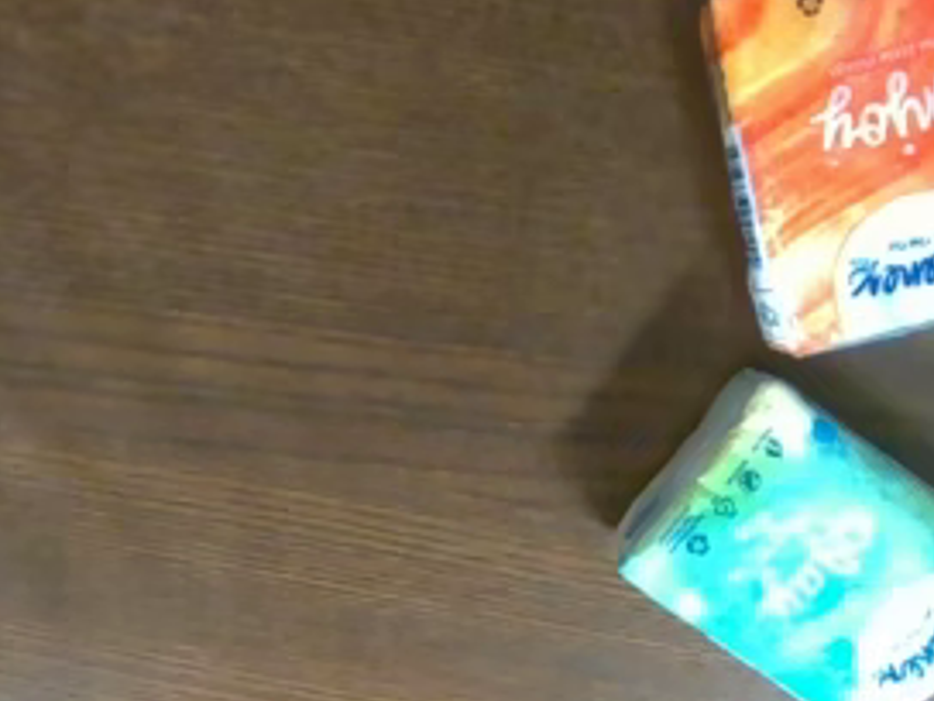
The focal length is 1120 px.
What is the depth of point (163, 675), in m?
0.285
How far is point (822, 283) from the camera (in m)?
0.224
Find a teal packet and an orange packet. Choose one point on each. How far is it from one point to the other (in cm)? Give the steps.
Teal packet: pixel (791, 541), depth ~ 23.5 cm
Orange packet: pixel (860, 46), depth ~ 21.0 cm
Gap across the image ~ 9.5 cm
Depth gap = 23.5 - 21.0 = 2.5 cm
Distance = sqrt(gap across the image**2 + depth gap**2) = sqrt(9.5**2 + 2.5**2) = 9.8 cm
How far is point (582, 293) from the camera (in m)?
0.254
